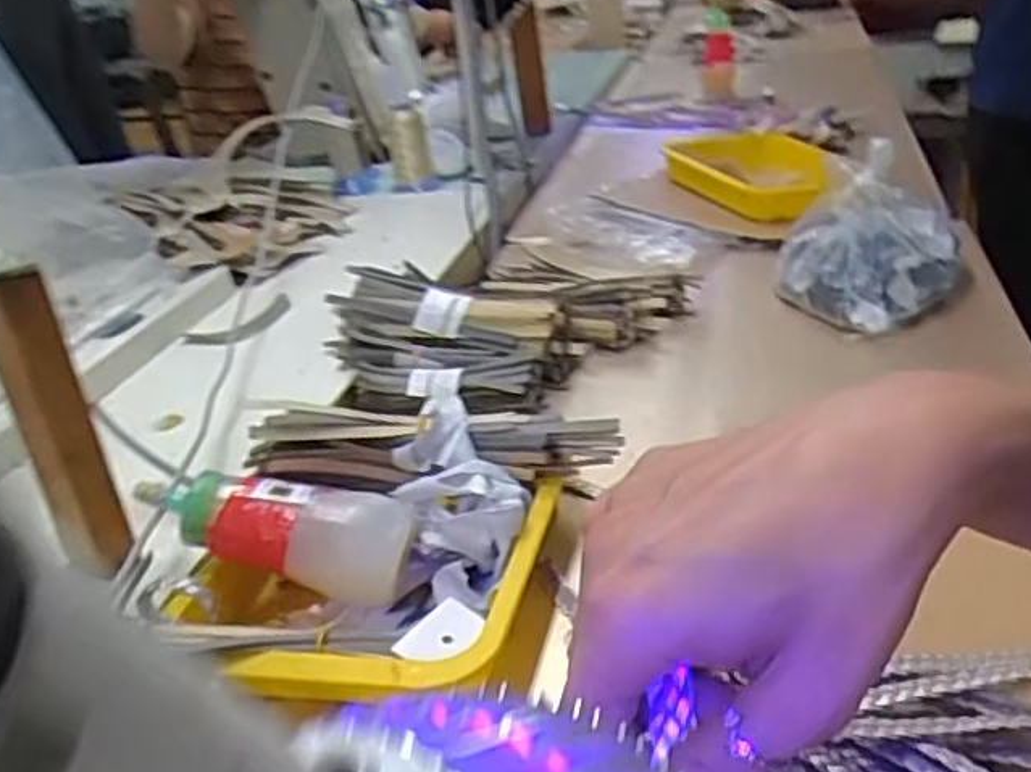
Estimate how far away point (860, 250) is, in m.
0.808
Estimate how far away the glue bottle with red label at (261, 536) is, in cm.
56.7
